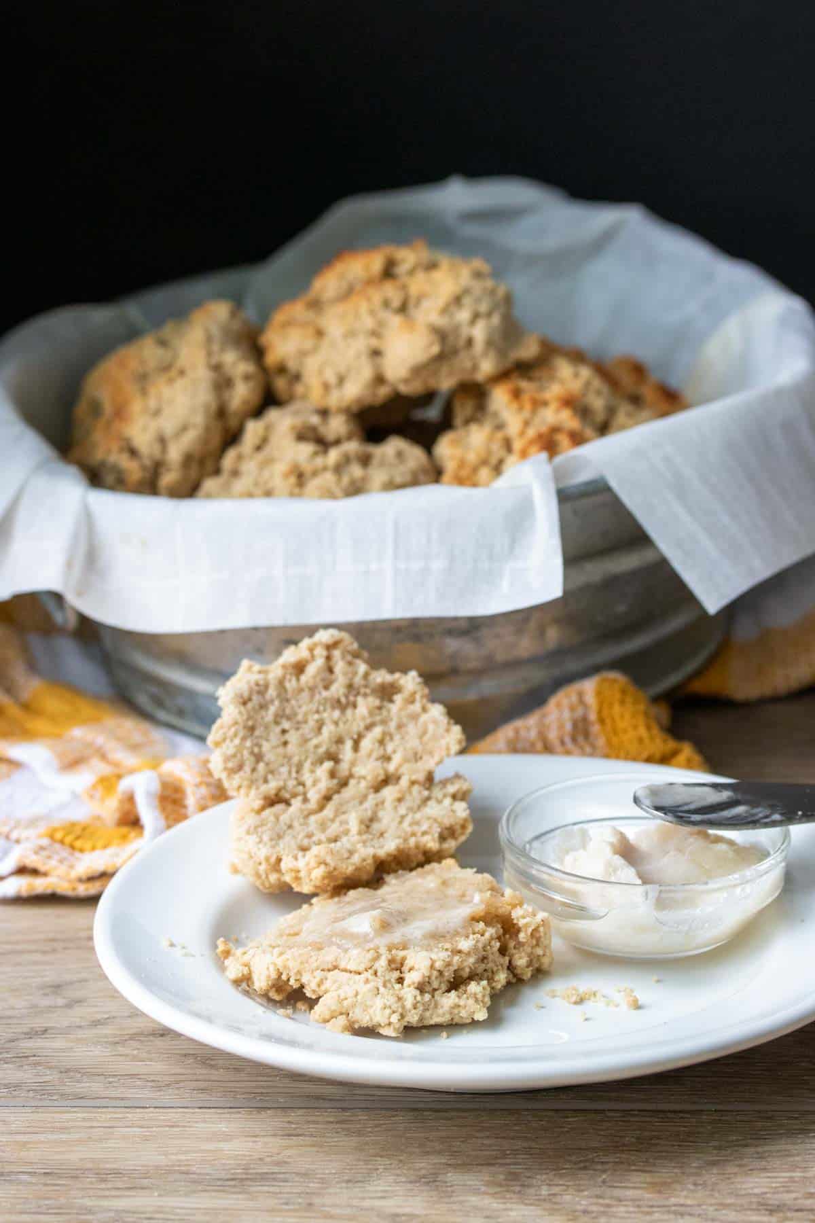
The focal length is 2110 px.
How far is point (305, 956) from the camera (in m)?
0.49
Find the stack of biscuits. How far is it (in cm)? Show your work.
Pixel: (352, 391)
Edge pixels: (73, 416), (675, 391)
Apparent span = √((675 − 73)² + (416 − 391)²) = 603 px
Actual span ≈ 19.8 cm
Distance from the camera = focal length × actual span / apparent span = 2110 × 19.8 / 603 = 69.3 cm
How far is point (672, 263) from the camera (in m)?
0.85
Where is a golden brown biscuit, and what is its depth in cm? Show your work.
Pixel: (399, 952)
Edge pixels: (227, 971), (547, 932)
Apparent span = √((547 − 227)² + (971 − 932)²) = 322 px
Actual span ≈ 7.6 cm
Distance from the camera = focal length × actual span / apparent span = 2110 × 7.6 / 322 = 49.8 cm
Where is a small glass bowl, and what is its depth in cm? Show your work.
Pixel: (628, 903)
Edge pixels: (501, 837), (755, 912)
Apparent span = √((755 − 501)² + (912 − 837)²) = 265 px
Actual span ≈ 6.4 cm
Distance from the camera = focal length × actual span / apparent span = 2110 × 6.4 / 265 = 51.0 cm
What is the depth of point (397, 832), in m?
0.55
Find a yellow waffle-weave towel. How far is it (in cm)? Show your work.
Pixel: (596, 725)
Edge pixels: (479, 740), (694, 747)
Apparent span = √((694 − 479)² + (747 − 740)²) = 215 px
Actual span ≈ 6.5 cm
Distance from the camera = focal length × actual span / apparent span = 2110 × 6.5 / 215 = 63.8 cm
